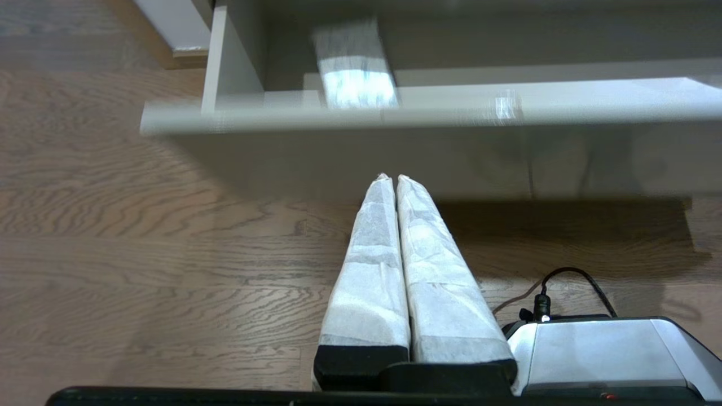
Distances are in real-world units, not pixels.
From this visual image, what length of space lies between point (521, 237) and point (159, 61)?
1.155m

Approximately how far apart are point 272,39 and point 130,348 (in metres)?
0.799

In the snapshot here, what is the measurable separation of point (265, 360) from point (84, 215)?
64.5 cm

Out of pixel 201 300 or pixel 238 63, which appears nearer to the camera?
pixel 238 63

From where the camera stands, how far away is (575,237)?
0.907m

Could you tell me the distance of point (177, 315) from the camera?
0.905m

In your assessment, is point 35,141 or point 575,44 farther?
point 35,141

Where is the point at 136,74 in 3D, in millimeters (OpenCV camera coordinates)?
(-692, -413, 1124)

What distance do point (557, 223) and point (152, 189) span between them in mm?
1074

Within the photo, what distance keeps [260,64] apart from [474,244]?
0.638m

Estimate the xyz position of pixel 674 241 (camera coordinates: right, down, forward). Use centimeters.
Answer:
(76.0, 7.8, 89.0)

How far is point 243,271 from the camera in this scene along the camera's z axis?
0.928 meters

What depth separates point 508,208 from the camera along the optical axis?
0.934m

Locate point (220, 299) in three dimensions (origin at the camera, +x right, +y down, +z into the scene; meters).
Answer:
(-0.350, 0.223, 0.910)

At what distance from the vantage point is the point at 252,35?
531 mm

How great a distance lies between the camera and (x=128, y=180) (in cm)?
101.9

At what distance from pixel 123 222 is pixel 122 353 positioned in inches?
13.21

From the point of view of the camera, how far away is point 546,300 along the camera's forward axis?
0.660 metres

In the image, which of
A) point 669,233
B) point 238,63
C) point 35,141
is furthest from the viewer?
point 35,141

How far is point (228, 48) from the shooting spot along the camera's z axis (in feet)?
1.499

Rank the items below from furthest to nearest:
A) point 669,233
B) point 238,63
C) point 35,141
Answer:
point 35,141
point 669,233
point 238,63

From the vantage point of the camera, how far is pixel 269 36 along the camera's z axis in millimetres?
597

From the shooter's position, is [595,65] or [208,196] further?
[208,196]
